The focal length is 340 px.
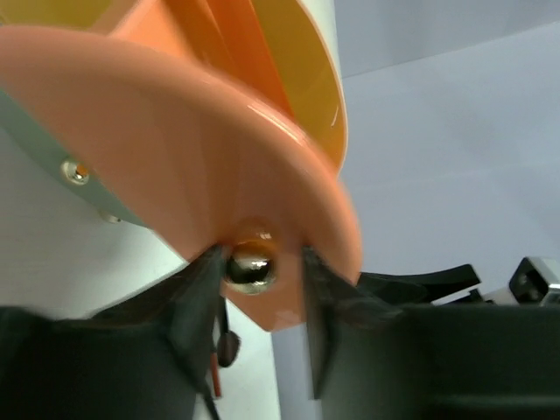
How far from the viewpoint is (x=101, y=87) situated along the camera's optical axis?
0.094 m

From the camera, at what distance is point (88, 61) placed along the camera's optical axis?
89mm

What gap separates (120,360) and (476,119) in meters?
0.757

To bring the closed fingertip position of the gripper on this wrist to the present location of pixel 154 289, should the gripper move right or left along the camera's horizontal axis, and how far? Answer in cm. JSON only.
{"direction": "left", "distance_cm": 2.7}

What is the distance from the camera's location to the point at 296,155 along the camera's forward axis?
10.4 centimetres

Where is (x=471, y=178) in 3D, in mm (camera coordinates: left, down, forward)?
(-378, -66, 651)

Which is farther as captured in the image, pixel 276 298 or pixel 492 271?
pixel 492 271

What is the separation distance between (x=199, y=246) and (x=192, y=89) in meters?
0.078

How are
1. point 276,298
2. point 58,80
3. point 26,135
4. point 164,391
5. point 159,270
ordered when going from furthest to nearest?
1. point 159,270
2. point 26,135
3. point 276,298
4. point 58,80
5. point 164,391

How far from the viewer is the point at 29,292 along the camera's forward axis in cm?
26.4

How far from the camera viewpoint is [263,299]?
0.620 feet

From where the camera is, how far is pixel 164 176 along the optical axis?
0.120 meters

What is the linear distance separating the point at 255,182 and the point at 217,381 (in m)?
0.447

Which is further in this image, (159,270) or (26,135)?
(159,270)

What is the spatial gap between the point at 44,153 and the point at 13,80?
0.638 feet

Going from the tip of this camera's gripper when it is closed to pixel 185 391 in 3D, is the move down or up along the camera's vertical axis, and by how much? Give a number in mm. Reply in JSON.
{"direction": "down", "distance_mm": 27}

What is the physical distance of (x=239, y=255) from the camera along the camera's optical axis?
145 millimetres

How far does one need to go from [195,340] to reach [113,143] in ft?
0.220

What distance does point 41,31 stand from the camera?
89 mm

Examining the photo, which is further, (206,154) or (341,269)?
(341,269)

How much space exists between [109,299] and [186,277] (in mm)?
277

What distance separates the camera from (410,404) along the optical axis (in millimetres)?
35

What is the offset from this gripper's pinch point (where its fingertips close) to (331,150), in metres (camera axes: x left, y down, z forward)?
(-0.046, -0.060, 0.091)

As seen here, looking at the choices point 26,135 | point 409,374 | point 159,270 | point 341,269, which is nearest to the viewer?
point 409,374

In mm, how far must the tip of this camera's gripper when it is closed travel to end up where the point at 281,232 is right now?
18

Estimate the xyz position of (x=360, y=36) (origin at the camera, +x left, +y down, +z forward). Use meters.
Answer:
(-0.154, -0.312, 0.601)

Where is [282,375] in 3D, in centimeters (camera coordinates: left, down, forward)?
(-1.9, 35.2, 74.1)
